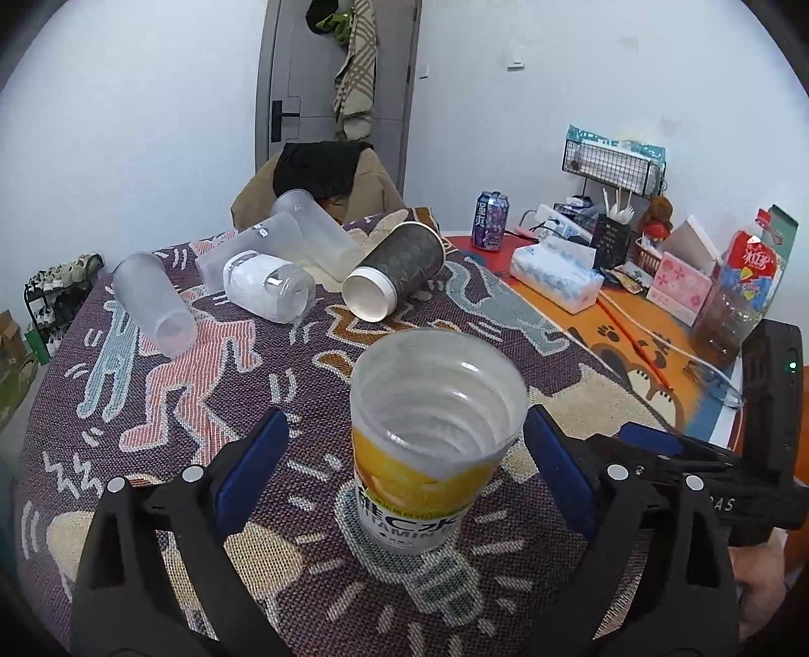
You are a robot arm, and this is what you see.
Input: With a depth crop keeping only points closer than some threshold, which of the frosted cup near (x=422, y=484) or the dark paper cup near (x=408, y=256) could be kept while the other is removed?
Output: the frosted cup
Input: If the dark paper cup near (x=408, y=256) were picked up and set down right beside the frosted cup near (x=422, y=484), would it have moved mostly toward the camera or away from the camera?
Output: toward the camera
Input: Using screen coordinates where y increases downward, is the dy needed to move a cursor from the frosted cup near (x=422, y=484) to the dark paper cup near (x=408, y=256) positive or negative?
Output: negative
